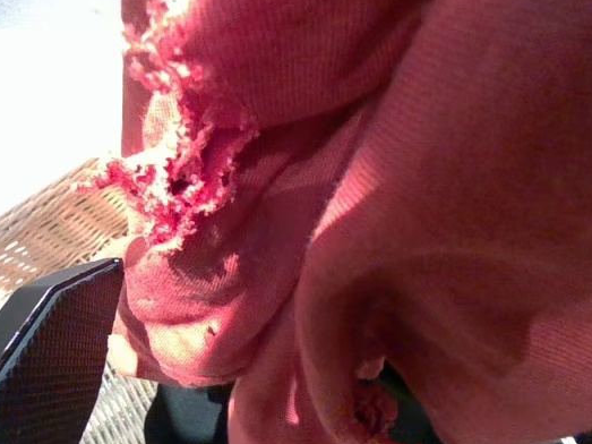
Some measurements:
Which object has the greater depth, the spot at (257, 216) or the spot at (572, 103)?
The spot at (257, 216)
Compute the norm of the vector from the spot at (361, 215) to the spot at (293, 112). Measure in centimetres.
About 2.0 cm
Distance of the spot at (543, 322) from the lens? Measure in centimetres.
About 7.1 cm
Give me the direct distance from the spot at (543, 322) to the spot at (257, 216). Measure in centimetres.
About 5.1 cm
Estimate the distance from the camera to the spot at (28, 352). Measure in centimetres.
About 6.6 cm
What depth would a depth sensor at the camera report for the spot at (293, 112)? Measure in centimetres.
About 7.1 cm
